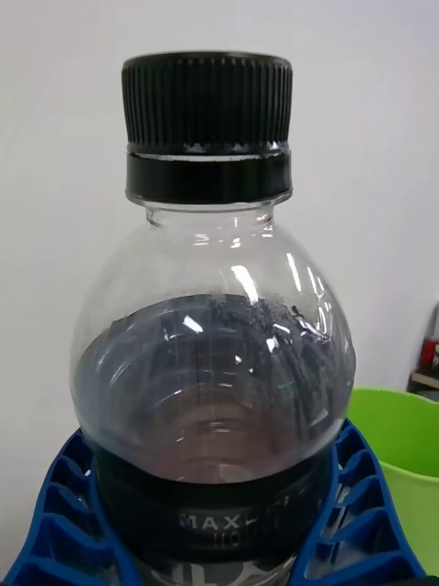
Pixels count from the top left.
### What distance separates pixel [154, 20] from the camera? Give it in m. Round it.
Approximately 0.27m.

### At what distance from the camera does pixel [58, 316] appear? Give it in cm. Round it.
Estimated at 27cm.

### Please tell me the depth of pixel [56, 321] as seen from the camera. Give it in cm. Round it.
It's about 27cm away.

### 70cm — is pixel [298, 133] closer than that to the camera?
Yes

